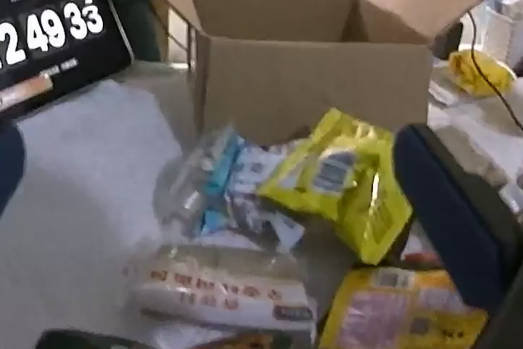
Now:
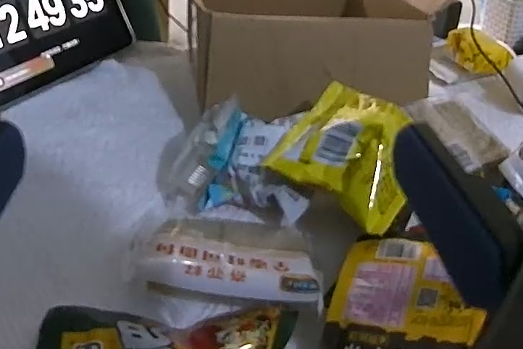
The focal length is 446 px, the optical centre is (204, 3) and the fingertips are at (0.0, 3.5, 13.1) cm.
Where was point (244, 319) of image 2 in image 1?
[237, 346]
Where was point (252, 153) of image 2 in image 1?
[248, 180]
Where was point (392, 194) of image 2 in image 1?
[387, 223]
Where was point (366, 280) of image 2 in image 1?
[359, 309]
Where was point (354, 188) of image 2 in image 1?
[350, 217]
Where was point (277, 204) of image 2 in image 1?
[272, 230]
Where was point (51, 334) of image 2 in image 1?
out of view
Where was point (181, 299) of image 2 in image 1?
[174, 325]
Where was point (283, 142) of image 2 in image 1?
[279, 170]
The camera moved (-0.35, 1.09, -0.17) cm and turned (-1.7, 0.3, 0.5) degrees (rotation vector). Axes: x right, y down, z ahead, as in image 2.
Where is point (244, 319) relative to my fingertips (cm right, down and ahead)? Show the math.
In image 1: (237, 346)
Lens distortion: too large to triangulate
Depth by eye ≈ 22.3 cm
Right of the camera ≈ 2.4 cm
Down from the camera ≈ 19.4 cm
Offset = (right, down, depth) - fingertips = (2.4, 19.4, 22.3) - (0.0, 3.5, 13.1) = (2.4, 15.9, 9.2) cm
Between the fingers? no
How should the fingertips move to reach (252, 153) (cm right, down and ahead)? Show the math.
In image 1: (248, 180)
Lens distortion: too large to triangulate
Depth by eye ≈ 33.8 cm
Right of the camera ≈ 3.8 cm
Down from the camera ≈ 11.9 cm
Offset = (right, down, depth) - fingertips = (3.8, 11.9, 33.8) - (0.0, 3.5, 13.1) = (3.8, 8.4, 20.7) cm
Between the fingers? no
